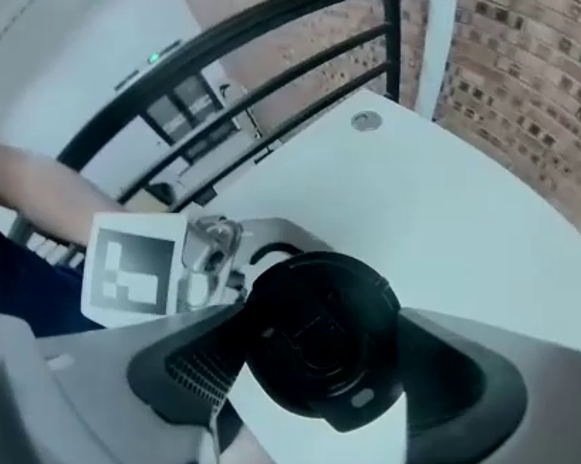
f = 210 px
Along the camera's viewing axis, the lid located at (318,331) is 102mm out.
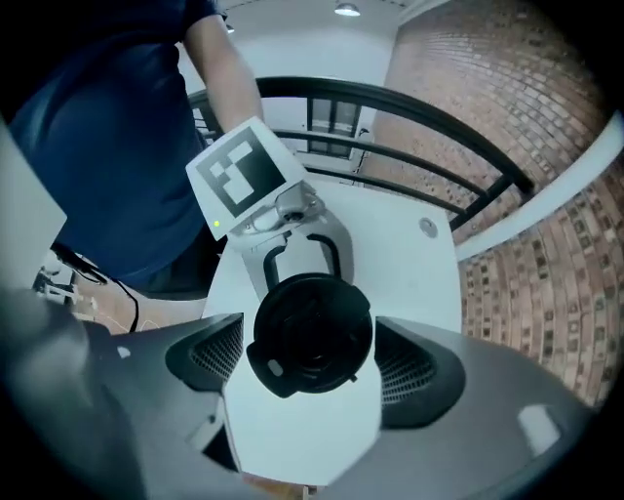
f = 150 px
Along the camera's viewing axis, the spot at pixel (184,234) is 242mm out.
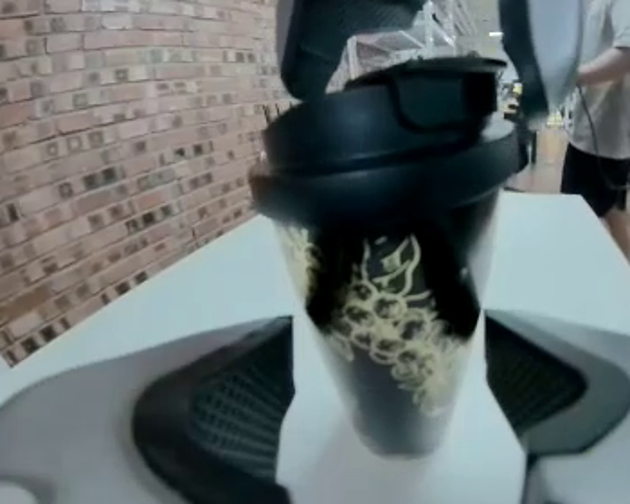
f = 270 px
Along the camera's viewing axis, the spot at pixel (476,26) is 2657mm out.
